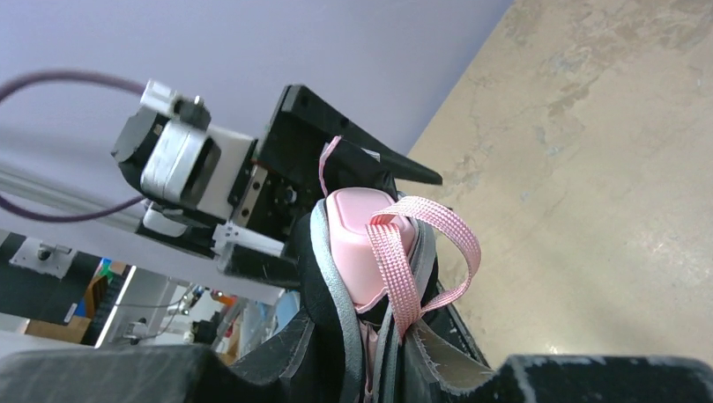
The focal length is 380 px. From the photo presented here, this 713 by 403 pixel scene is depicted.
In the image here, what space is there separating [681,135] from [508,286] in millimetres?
245

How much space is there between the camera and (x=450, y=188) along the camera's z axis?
658mm

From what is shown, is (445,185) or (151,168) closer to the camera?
(151,168)

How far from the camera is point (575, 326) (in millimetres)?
389

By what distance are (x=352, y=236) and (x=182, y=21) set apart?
682mm

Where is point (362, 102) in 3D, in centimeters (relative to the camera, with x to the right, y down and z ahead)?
(1.3, -19.9, 77.6)

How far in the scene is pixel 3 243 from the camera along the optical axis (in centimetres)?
100.2

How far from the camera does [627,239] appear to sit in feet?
1.238

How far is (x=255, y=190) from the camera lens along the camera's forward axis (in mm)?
265

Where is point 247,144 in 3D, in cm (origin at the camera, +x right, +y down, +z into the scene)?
(-7.5, -3.9, 26.5)

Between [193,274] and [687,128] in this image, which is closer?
[687,128]

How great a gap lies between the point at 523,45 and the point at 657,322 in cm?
48.1

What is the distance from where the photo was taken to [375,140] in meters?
0.277

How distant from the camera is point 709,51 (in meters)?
0.380

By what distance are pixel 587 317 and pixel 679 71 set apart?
28.0 cm

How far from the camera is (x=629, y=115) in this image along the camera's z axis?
16.78 inches

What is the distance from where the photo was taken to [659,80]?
41.2 cm

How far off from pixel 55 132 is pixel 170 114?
2.157 feet

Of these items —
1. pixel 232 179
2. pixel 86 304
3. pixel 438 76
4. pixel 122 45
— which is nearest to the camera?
pixel 232 179

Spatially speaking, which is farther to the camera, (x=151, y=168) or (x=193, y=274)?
(x=193, y=274)

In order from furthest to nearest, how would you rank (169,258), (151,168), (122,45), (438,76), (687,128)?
(169,258)
(438,76)
(122,45)
(687,128)
(151,168)

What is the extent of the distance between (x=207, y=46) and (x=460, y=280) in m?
0.578

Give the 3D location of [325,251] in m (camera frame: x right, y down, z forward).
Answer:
(-0.010, 0.016, 0.123)
